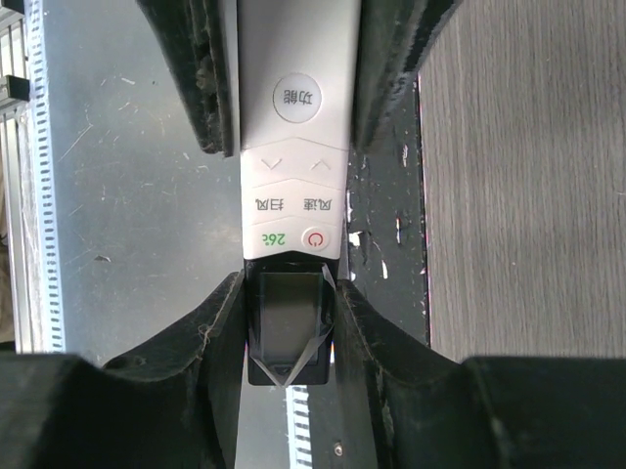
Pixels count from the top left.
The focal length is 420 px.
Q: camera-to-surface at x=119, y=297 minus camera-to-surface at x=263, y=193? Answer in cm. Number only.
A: 36.6
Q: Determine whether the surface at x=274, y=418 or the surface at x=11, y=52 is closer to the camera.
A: surface at x=274, y=418
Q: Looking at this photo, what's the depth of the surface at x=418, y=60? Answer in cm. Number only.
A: 8.5
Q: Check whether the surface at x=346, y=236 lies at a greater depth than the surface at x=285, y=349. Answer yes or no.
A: Yes
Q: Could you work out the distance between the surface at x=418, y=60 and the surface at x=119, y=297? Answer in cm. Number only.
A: 47.6
